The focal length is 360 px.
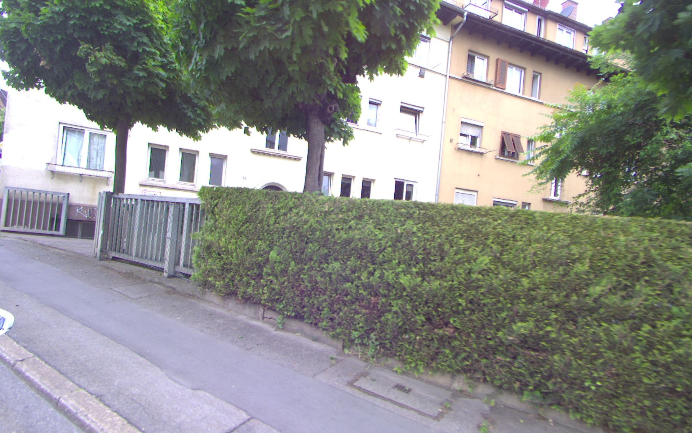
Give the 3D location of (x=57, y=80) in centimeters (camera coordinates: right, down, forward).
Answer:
(-479, -232, 588)

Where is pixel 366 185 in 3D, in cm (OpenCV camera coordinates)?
(75, -155, 1406)

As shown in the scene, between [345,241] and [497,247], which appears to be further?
[345,241]

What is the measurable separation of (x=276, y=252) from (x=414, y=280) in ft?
5.55

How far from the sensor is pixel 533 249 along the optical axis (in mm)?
2830

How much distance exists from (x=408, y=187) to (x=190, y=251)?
1051 cm

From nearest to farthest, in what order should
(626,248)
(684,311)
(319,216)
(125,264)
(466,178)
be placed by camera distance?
(684,311) < (626,248) < (319,216) < (125,264) < (466,178)

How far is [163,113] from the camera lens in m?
6.54

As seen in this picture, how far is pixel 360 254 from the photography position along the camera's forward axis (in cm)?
359

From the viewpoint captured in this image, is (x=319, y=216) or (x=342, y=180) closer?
(x=319, y=216)

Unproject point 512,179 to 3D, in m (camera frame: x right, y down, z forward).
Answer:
(7.58, -2.04, 16.34)

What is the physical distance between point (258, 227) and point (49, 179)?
8.94m

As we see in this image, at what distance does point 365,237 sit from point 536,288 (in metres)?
1.57

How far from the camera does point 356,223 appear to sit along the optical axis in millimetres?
3719

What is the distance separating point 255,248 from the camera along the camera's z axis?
14.1 feet

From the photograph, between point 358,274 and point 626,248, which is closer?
point 626,248

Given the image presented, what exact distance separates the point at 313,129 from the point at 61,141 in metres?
9.30

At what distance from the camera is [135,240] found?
6045 millimetres

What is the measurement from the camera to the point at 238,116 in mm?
4107

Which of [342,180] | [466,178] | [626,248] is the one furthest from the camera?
[466,178]

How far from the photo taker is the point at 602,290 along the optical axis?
2567mm

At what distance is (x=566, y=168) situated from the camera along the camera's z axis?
9.41 meters

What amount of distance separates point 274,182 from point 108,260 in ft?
20.2
